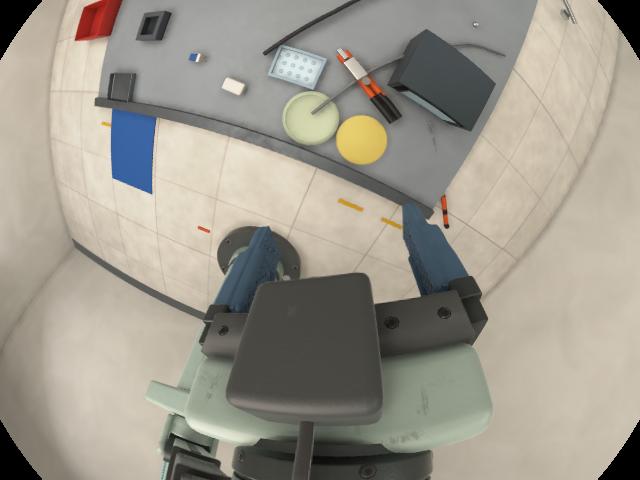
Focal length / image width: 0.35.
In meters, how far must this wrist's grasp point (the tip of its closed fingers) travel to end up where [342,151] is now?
0.723

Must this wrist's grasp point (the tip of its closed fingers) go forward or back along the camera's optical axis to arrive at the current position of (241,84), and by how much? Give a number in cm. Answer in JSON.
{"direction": "forward", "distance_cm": 47.7}

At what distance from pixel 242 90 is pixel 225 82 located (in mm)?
80

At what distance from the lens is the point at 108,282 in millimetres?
1388

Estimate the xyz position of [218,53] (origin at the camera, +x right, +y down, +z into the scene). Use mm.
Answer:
(-391, -718, 572)

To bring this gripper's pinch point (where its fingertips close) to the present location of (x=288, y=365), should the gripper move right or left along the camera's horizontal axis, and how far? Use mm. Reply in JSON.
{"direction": "left", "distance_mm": 18}

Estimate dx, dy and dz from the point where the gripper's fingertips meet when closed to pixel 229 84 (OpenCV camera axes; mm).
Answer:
(-349, -571, 474)

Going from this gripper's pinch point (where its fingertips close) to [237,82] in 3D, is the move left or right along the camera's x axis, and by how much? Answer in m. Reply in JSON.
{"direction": "left", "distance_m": 0.316}

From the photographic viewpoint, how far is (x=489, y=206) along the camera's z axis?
89.5 centimetres

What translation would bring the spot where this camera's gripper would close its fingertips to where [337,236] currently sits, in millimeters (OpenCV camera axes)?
(72, -11, 908)

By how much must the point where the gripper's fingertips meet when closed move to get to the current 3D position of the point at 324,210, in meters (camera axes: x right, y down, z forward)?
(0.008, -0.126, 0.829)

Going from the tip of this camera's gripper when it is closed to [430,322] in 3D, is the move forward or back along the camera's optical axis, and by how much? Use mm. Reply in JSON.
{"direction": "back", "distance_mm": 98}

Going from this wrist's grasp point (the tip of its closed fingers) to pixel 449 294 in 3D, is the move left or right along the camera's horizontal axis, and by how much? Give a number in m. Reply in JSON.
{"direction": "right", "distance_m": 0.032}

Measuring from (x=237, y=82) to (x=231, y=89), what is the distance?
35 mm

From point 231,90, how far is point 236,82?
0.036 metres

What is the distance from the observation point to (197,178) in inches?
36.08

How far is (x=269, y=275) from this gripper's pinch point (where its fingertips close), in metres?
0.057

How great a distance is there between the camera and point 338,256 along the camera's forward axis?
1.138 meters

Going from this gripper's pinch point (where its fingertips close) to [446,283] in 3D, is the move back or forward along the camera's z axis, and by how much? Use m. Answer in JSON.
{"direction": "back", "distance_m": 0.076}

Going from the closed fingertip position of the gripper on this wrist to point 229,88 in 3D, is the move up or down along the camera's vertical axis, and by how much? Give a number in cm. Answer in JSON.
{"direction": "up", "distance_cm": 55.8}
